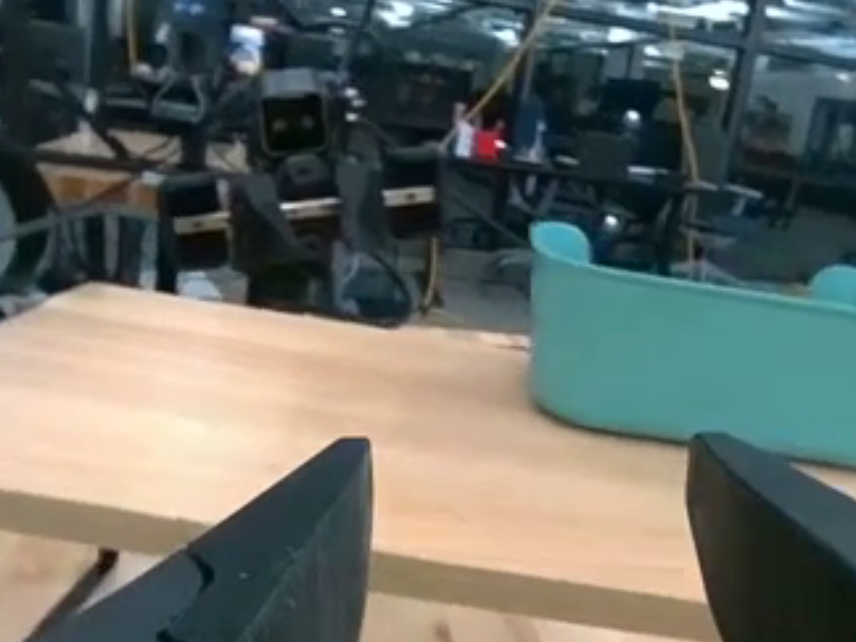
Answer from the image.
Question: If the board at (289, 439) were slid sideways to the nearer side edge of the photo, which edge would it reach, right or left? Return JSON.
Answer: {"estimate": "left"}

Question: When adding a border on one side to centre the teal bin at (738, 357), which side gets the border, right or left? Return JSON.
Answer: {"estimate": "right"}

